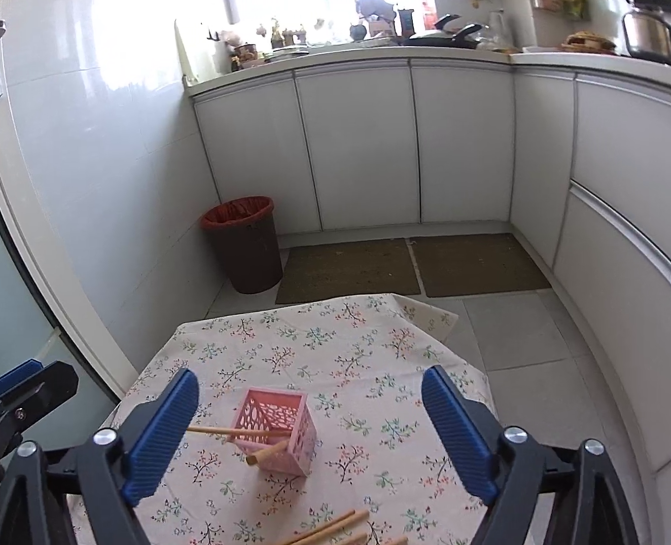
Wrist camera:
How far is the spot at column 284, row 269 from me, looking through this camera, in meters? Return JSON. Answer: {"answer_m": 1.237}
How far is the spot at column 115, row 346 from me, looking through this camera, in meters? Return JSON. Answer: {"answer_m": 0.476}
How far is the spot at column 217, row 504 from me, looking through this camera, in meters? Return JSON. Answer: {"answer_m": 0.299}
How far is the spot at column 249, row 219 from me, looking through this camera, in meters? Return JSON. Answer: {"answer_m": 0.961}
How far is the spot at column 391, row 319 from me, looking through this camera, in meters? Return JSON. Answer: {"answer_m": 0.536}
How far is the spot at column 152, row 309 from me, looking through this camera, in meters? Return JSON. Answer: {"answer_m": 0.761}
